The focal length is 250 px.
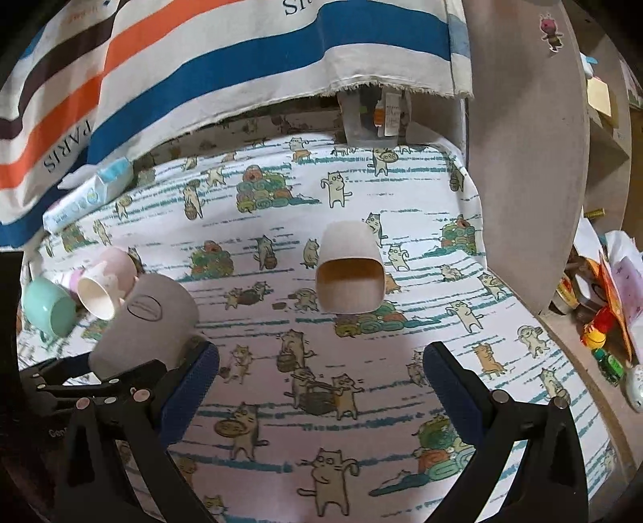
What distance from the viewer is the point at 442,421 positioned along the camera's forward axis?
0.144 m

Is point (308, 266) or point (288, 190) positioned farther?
point (308, 266)

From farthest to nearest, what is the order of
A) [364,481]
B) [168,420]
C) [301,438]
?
[301,438], [364,481], [168,420]

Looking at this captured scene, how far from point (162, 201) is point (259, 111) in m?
0.244

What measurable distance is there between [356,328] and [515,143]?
0.294 meters

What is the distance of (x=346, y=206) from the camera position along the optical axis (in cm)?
33.4

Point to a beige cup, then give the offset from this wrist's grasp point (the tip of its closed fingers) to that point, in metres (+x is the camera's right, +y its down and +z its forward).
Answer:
[349, 274], offset (0.033, -0.034, 0.175)

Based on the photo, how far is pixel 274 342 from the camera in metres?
0.231

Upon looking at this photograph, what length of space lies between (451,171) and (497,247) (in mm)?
135

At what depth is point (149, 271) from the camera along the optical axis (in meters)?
0.346

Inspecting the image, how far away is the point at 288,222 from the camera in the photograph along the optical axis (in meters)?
0.337

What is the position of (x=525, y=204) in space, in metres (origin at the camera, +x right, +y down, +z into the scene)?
(0.243, -0.080, 0.211)

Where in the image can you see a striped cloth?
(241, 52)

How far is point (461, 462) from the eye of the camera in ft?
0.368

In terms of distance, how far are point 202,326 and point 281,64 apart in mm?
358

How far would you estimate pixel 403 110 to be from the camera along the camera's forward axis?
0.297 meters

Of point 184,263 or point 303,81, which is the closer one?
point 303,81

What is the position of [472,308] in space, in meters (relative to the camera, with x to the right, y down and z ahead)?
(0.173, 0.042, 0.242)

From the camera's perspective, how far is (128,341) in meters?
0.147
